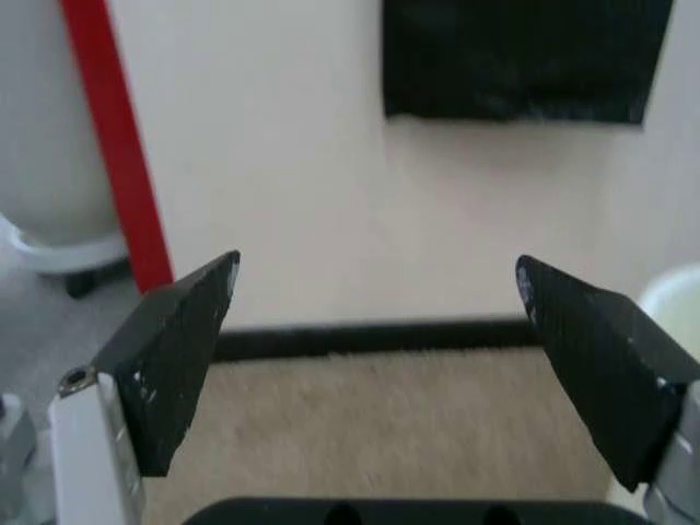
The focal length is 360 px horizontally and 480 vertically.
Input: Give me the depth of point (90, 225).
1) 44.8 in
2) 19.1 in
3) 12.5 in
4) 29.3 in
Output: 4
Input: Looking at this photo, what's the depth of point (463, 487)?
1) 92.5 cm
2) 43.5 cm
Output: 2
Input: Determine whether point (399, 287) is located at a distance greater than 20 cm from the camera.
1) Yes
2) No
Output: 1
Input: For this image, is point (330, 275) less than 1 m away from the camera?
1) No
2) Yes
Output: 2
